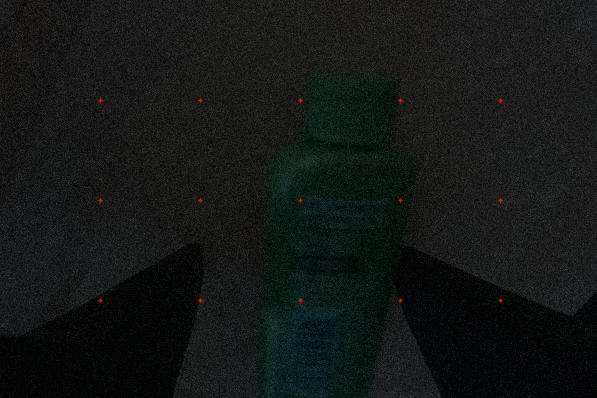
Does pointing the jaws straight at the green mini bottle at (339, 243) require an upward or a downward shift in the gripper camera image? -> up
